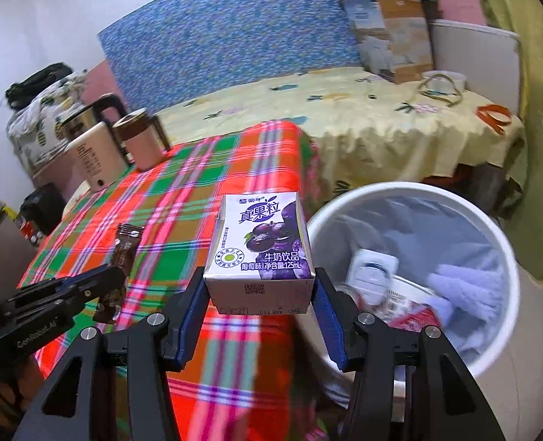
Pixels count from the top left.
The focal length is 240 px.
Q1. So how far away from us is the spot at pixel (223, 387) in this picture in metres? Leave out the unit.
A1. 0.144

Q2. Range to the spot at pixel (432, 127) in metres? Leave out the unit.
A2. 0.524

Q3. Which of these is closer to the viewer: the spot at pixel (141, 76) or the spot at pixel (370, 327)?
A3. spot at pixel (370, 327)

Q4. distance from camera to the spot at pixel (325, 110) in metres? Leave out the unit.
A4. 0.714

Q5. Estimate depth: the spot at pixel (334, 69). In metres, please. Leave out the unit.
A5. 1.215

